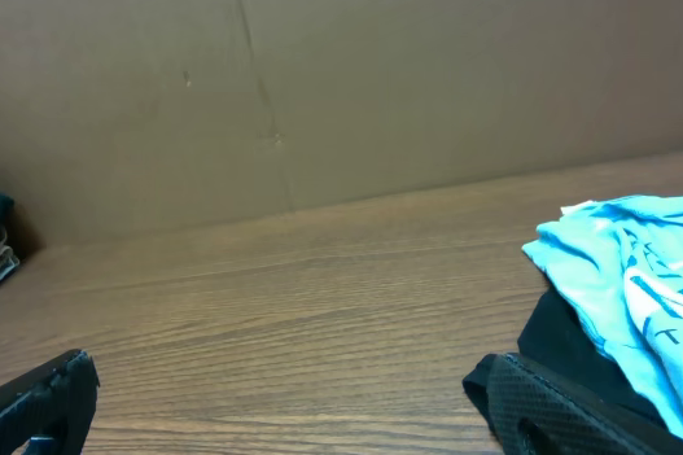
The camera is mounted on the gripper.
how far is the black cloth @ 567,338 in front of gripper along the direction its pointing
about 160 mm

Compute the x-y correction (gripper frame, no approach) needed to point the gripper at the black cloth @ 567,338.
right by 191 mm, down by 125 mm

